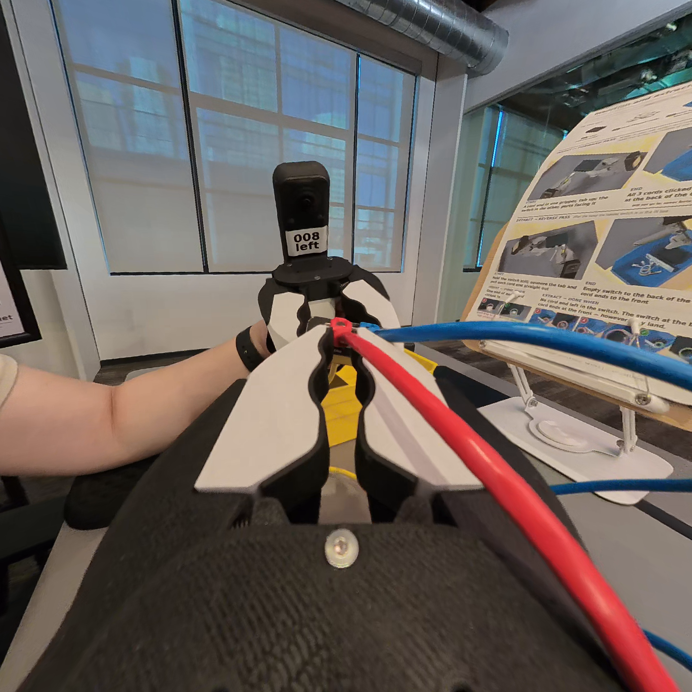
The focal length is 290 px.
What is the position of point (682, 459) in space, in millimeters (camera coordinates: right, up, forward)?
(490, -165, 423)

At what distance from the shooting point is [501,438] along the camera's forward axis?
7.5cm

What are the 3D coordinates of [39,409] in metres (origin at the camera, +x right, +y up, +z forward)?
(-0.310, -0.065, 0.294)

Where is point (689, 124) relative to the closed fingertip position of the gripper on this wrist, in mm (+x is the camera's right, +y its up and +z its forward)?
(406, 255, 197)

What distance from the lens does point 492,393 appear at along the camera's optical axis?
601 mm

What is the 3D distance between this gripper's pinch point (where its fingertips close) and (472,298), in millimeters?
432

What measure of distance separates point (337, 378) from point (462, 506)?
0.47 metres

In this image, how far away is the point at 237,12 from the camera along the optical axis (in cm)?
227.3

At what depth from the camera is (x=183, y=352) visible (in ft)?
8.93

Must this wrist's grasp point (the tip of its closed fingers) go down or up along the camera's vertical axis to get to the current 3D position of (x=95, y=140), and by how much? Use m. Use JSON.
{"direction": "up", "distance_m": 1.487}

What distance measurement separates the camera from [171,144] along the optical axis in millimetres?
2311

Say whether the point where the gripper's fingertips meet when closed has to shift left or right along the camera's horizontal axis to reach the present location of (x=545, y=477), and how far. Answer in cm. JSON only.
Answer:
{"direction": "right", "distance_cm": 26.3}

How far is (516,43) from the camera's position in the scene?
8.255 feet

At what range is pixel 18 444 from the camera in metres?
0.28

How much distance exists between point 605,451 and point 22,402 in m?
0.72

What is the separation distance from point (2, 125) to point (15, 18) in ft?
5.87

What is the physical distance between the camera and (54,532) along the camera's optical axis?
0.40 meters

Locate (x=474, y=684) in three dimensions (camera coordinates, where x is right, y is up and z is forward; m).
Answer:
(0.016, -0.043, 0.037)

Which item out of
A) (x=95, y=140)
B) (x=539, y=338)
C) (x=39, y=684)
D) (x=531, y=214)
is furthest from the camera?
(x=95, y=140)

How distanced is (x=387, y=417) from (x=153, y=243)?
2.98 metres

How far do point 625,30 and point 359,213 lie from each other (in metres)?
2.24

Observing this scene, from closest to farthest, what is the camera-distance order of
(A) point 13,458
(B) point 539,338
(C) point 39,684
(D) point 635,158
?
(C) point 39,684
(B) point 539,338
(A) point 13,458
(D) point 635,158

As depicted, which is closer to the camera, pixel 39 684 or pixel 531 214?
pixel 39 684

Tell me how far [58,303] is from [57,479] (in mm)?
1401

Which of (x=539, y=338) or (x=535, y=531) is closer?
(x=535, y=531)

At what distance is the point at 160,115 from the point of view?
223.5cm
